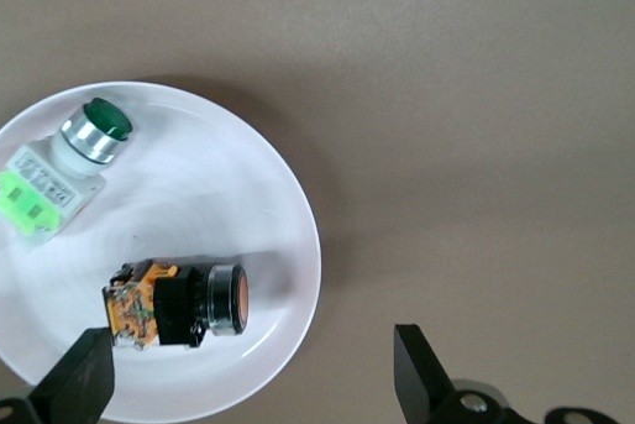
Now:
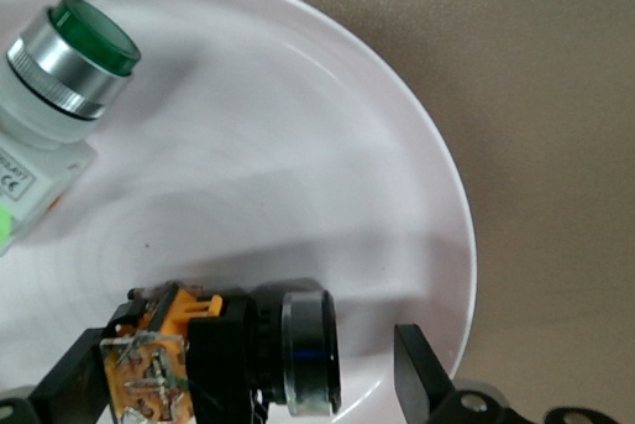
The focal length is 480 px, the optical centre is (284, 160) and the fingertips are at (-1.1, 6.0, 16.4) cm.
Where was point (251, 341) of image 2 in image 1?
[191, 290]
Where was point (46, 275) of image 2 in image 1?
[73, 253]
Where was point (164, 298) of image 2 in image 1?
[144, 268]
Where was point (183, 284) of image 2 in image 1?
[155, 261]
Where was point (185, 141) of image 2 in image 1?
[159, 175]
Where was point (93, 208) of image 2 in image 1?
[104, 213]
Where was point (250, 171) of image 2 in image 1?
[196, 193]
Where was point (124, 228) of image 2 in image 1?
[121, 225]
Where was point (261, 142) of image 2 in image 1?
[203, 177]
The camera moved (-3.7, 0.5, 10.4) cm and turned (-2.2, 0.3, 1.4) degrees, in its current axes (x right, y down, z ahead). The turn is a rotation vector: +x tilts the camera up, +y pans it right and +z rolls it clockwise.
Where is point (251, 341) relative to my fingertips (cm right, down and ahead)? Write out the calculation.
In image 1: (191, 290)
Lens distortion: small
Without the rotation = (191, 290) rotated by (2.2, -0.3, -1.4) degrees = (192, 273)
Shift in y = 273 - 341 = -68 px
Pixels from centre = 273 - 160 = 113 px
Depth = (focal length × move down - pixels from centre × move ahead) / shift = (480 × 0.5 - 113 × 10.4) / (-68) = (240 - 1175.2) / (-68) = -935.2 / (-68) = 13.8 cm
Right of the camera = (x - centre x) × depth / focal length = (251 - 284) × 13.8 / 480 = -0.9 cm
Down from the camera = (y - centre y) × depth / focal length = (341 - 160) × 13.8 / 480 = 5.2 cm
From the fingertips = (right, down, depth) - fingertips = (-0.9, 5.2, 13.8) - (-1.1, 6.0, 16.4) = (0.2, -0.8, -2.6) cm
If I closed now, would that point be between the fingertips? maybe
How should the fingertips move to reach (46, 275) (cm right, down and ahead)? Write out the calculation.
In image 1: (73, 253)
Lens distortion: small
Without the rotation = (73, 253) rotated by (2.2, -0.3, -1.4) degrees = (74, 239)
Shift in y = 239 - 275 = -36 px
Pixels from centre = 239 - 160 = 79 px
Depth = (focal length × move down - pixels from centre × move ahead) / shift = (480 × 0.5 - 79 × 10.4) / (-36) = (240 - 821.6) / (-36) = -581.6 / (-36) = 16.2 cm
Right of the camera = (x - centre x) × depth / focal length = (46 - 284) × 16.2 / 480 = -8.0 cm
Down from the camera = (y - centre y) × depth / focal length = (275 - 160) × 16.2 / 480 = 3.9 cm
From the fingertips = (right, down, depth) - fingertips = (-8.0, 3.9, 16.2) - (-1.1, 6.0, 16.4) = (-6.9, -2.1, -0.2) cm
If I closed now, would that point be between the fingertips? no
